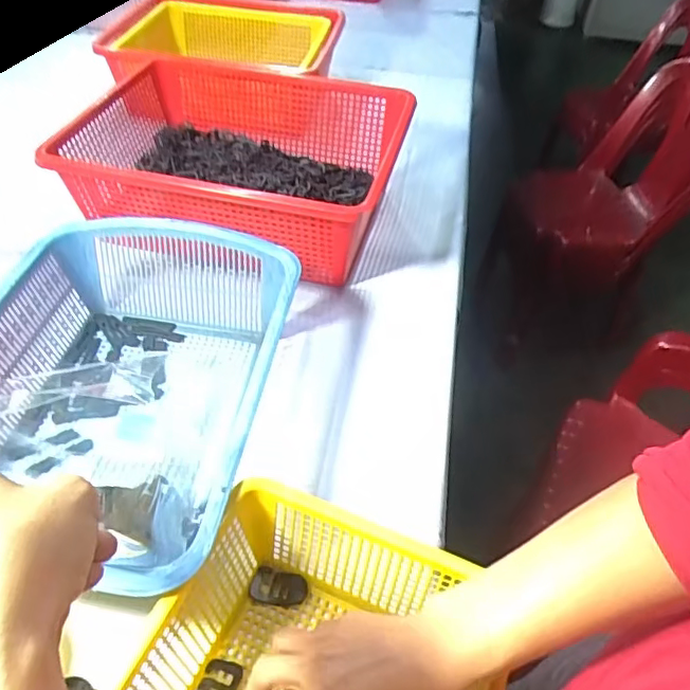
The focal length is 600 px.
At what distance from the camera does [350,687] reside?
332 mm

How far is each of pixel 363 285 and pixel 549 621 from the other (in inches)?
18.57

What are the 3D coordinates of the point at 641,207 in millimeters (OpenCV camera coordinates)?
(748, -345, 1520)

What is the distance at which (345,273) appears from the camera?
692mm

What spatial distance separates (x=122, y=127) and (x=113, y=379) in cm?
39.3

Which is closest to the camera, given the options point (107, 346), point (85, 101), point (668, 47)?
point (107, 346)

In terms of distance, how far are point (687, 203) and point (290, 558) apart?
1.227 meters

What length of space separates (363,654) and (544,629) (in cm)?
10.4

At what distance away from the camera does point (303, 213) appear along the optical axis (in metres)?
0.617

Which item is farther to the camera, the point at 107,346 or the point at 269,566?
the point at 107,346

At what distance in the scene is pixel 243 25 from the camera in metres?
1.113

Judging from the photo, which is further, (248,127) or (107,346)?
(248,127)

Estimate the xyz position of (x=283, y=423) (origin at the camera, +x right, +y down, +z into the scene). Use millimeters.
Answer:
(-72, 92, 704)

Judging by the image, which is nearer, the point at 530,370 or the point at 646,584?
the point at 646,584

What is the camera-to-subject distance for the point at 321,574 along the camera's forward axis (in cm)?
46.2

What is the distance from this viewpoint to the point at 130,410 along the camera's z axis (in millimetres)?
583

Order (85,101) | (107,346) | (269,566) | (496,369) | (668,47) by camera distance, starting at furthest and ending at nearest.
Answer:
(668,47), (496,369), (85,101), (107,346), (269,566)

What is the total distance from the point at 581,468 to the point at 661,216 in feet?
2.340

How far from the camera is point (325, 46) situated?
111.5 centimetres

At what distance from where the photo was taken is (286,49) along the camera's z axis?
1152mm

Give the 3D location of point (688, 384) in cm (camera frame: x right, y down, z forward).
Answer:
(54.2, 6.3, 95.1)

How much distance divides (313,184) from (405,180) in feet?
0.498

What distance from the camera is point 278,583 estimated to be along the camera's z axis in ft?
1.534
